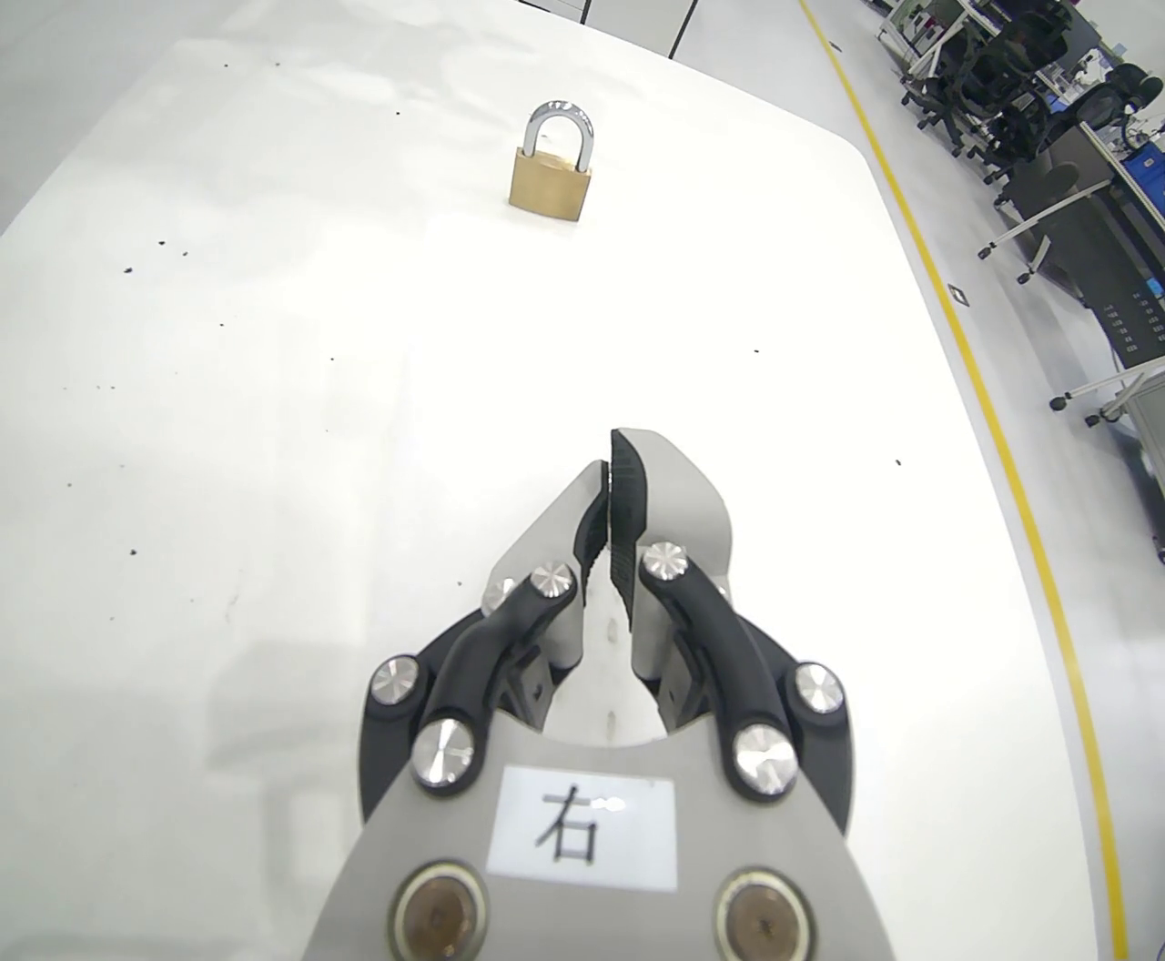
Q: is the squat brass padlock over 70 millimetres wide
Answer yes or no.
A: no
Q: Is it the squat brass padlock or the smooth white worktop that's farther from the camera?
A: It would be the squat brass padlock.
